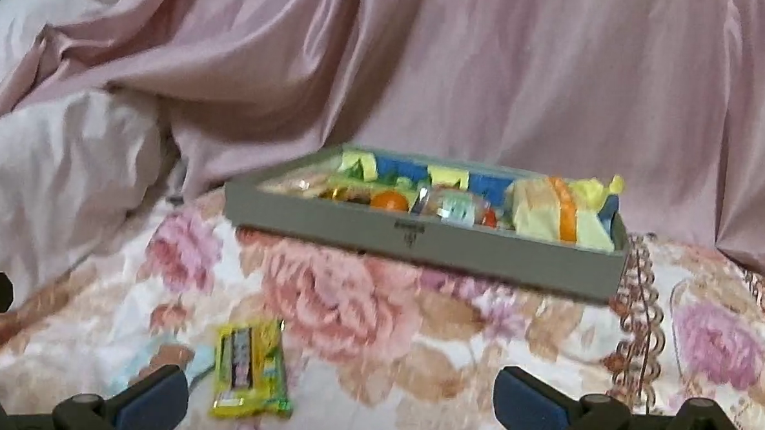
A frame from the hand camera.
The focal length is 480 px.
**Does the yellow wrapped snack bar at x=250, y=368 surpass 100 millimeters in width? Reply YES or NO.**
NO

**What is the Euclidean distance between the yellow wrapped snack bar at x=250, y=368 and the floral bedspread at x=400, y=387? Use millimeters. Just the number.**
111

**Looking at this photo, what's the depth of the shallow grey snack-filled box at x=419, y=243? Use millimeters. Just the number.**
357

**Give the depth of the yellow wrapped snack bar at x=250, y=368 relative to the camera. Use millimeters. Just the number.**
342

